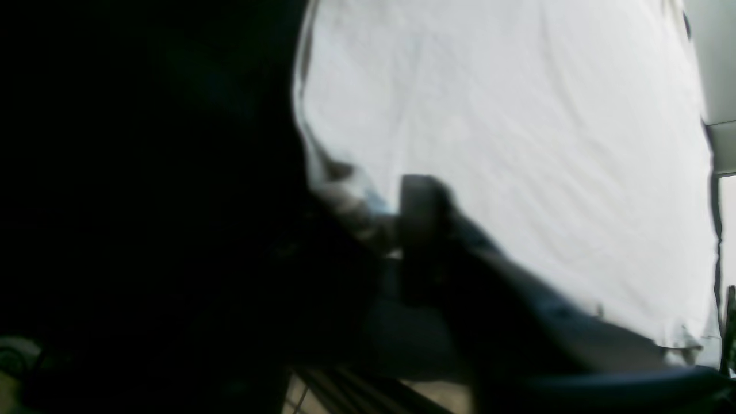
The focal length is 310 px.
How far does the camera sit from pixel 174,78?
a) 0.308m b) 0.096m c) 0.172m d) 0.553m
b
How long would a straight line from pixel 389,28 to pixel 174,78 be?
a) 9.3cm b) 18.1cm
a
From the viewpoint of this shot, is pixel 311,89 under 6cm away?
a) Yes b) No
b
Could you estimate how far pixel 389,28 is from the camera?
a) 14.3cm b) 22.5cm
a
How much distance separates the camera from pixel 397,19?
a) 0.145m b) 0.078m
a
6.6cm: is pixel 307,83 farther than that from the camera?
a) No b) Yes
b
